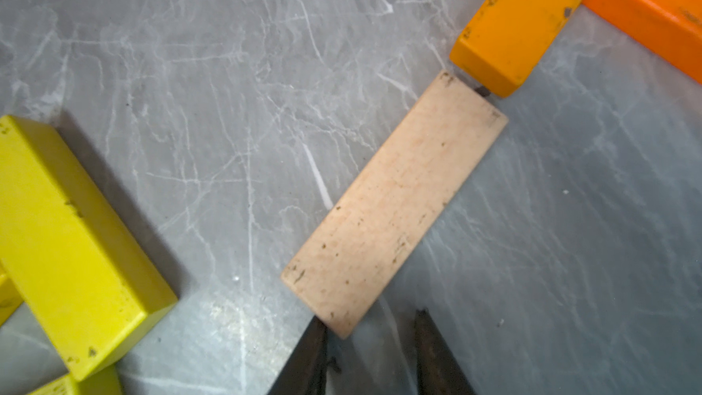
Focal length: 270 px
[INFO] the amber plank at (530,13) alignment move from the gripper axis: right 6 cm, up 9 cm
[INFO] the orange plank at (679,22) sideways correction: right 11 cm
[INFO] alignment offset from the gripper's centerline to the tan plank at (394,207): right 1 cm, up 4 cm
